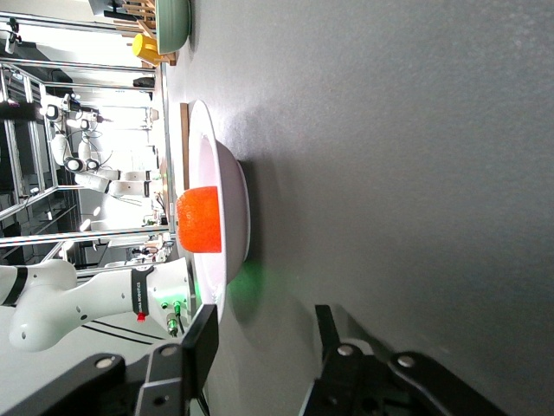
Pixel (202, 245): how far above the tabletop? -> Its height is 4.1 cm.
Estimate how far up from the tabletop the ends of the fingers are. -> I'd estimate 3.7 cm.
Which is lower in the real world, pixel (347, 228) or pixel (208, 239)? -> It's pixel (347, 228).
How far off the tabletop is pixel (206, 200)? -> Its height is 3.6 cm.
